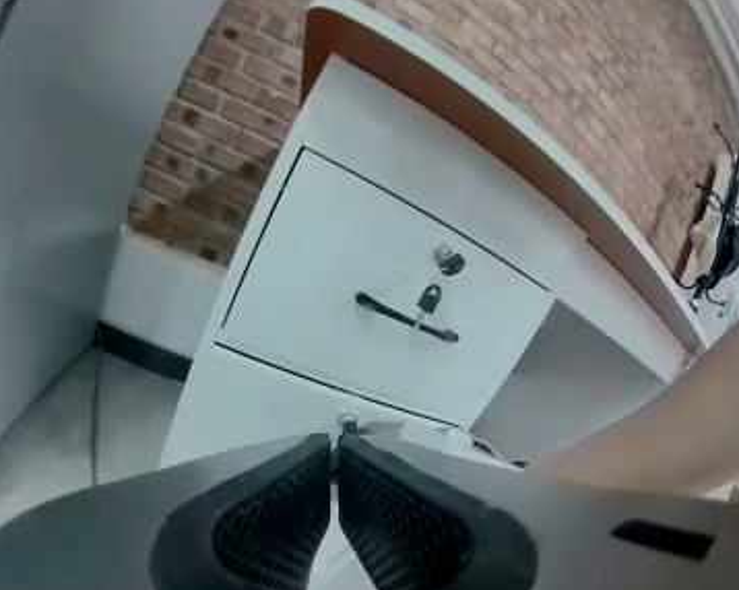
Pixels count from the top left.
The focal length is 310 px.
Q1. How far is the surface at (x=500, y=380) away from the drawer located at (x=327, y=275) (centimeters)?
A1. 24.2 centimetres

